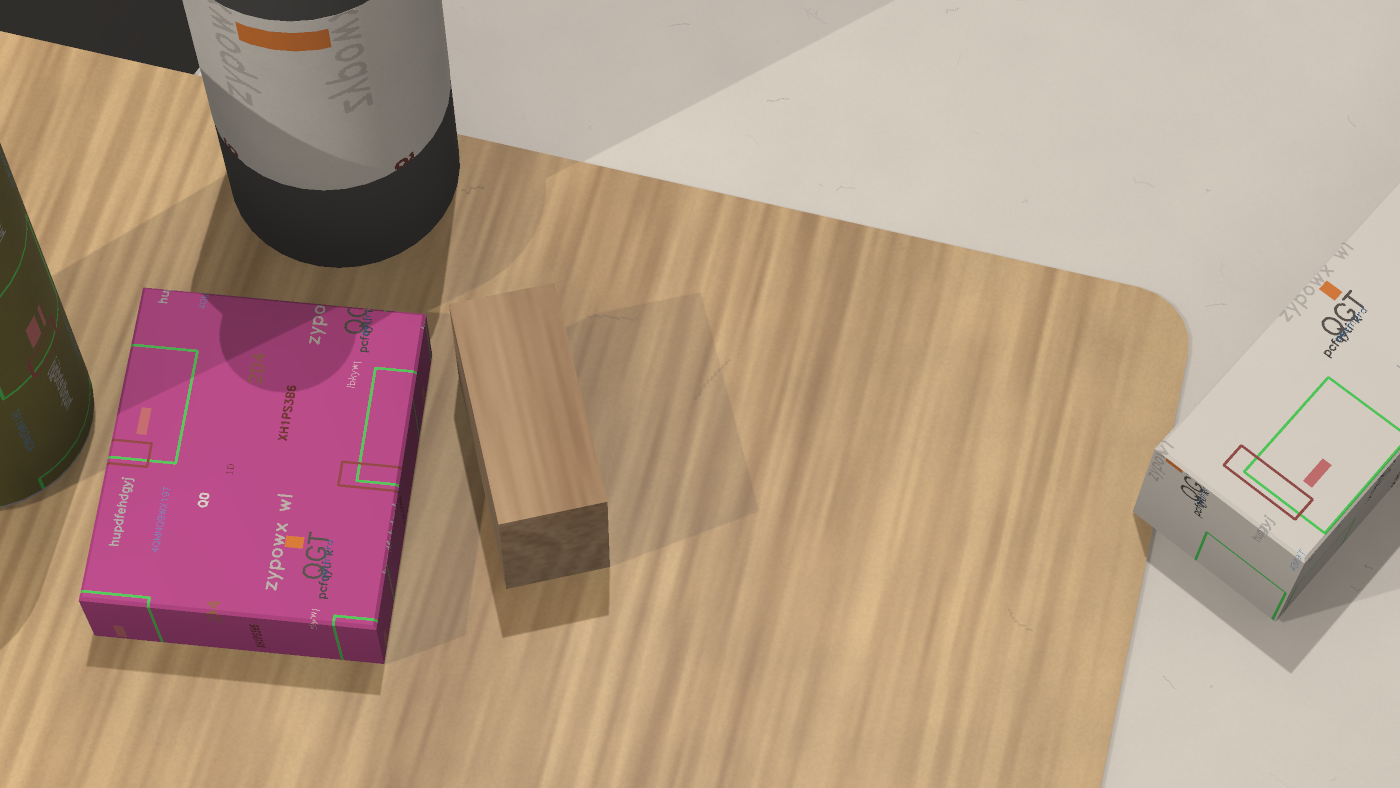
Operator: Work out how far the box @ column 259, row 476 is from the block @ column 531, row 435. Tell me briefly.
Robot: Close to 0.067 m.
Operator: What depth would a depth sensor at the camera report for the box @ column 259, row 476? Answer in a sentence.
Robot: It's roughly 0.720 m from the lens.
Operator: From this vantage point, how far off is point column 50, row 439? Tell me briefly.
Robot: Depth: 0.724 m.
